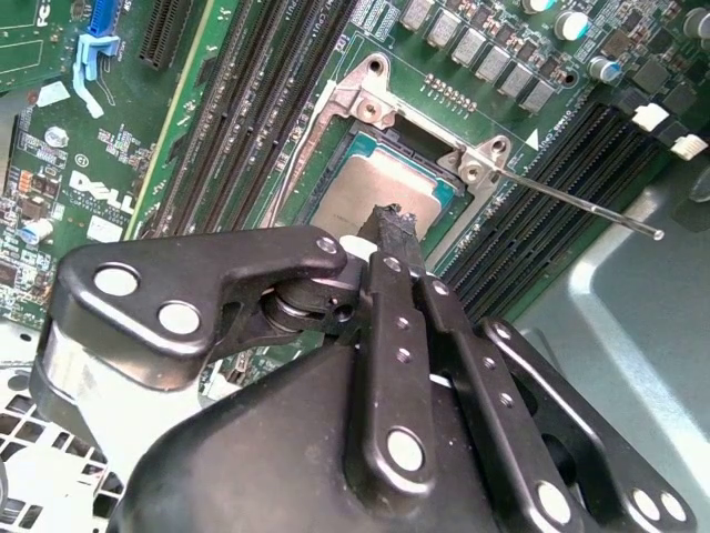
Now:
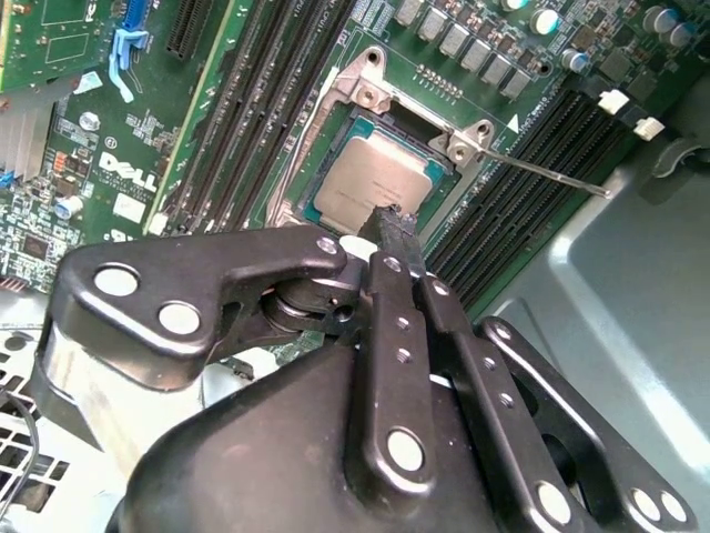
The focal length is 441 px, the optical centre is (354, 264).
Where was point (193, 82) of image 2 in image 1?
[171, 94]
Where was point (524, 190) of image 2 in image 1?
[543, 213]
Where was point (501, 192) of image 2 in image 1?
[518, 215]
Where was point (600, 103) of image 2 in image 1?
[635, 118]
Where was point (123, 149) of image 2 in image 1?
[96, 167]
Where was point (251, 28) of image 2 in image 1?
[236, 33]
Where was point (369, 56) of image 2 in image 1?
[372, 64]
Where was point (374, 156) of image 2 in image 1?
[376, 176]
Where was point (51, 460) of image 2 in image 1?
[22, 504]
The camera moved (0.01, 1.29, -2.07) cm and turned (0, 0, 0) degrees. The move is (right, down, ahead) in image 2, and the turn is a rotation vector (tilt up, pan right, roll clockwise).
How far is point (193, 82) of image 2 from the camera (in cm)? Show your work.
Same point in image 1: (171, 94)
Lens distortion: small
Without the rotation = (171, 94) rotated by (0, 0, 0) degrees = (171, 94)
Disparity in x = 171 − 193 = -22 px
Pixels from centre = 171 − 354 = -183 px
Depth = (focal length × move right − pixels from centre × move ahead) / disparity = (441 × 0.01 − (-183) × (-2.07)) / (-22) = (4.41 − 378.81) / (-22) = -374.4 / (-22) = 17.0 cm
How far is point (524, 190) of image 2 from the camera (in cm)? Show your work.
Same point in image 1: (543, 213)
Lens distortion: small
Without the rotation = (543, 213) rotated by (0, 0, 0) degrees = (543, 213)
Disparity in y = 213 − 190 = 23 px
Pixels from centre = 213 − 264 = -51 px
Depth = (focal length × move down − pixels from centre × move ahead) / disparity = (441 × 1.29 − (-51) × (-2.07)) / 23 = (568.89 − 105.57) / 23 = 463.32 / 23 = 20.1 cm
